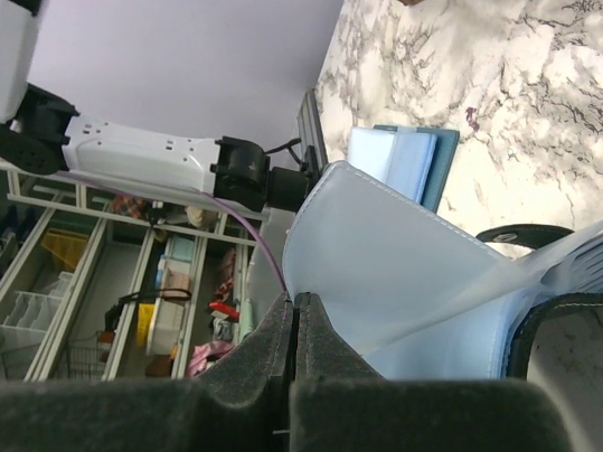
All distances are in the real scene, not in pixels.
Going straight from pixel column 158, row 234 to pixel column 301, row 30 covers 94.1in.
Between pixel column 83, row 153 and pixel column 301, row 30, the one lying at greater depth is pixel column 301, row 30.
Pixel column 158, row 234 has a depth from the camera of 116.5in.
